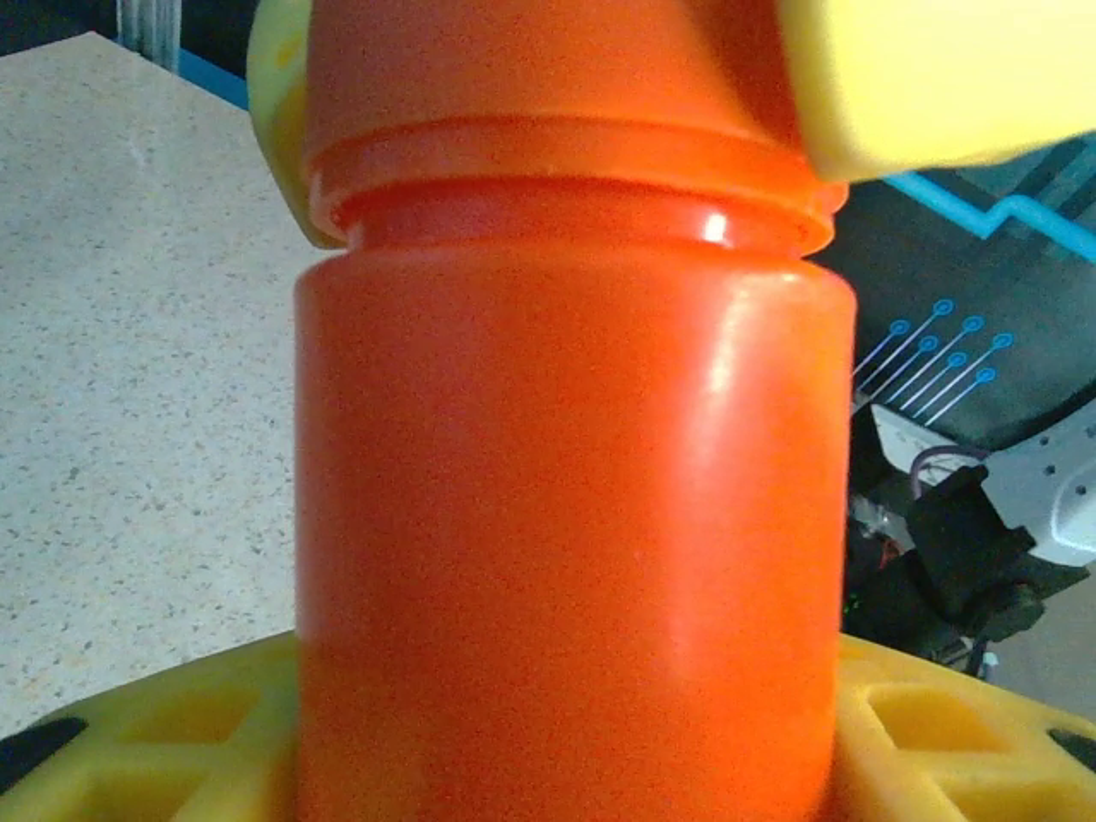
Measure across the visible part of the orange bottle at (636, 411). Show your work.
Actual size ~ 4.7 cm
Edges: (298, 411), (846, 411)
Size in pixels = 846 - 298 = 548 px
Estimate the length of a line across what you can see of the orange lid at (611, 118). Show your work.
Actual size ~ 3.7 cm
Edges: (309, 112), (794, 123)
Size in pixels = sqrt((794 - 309)**2 + (123 - 112)**2) = 485 px
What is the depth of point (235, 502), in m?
0.358
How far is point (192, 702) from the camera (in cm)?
6.6
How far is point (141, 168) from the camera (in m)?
0.503
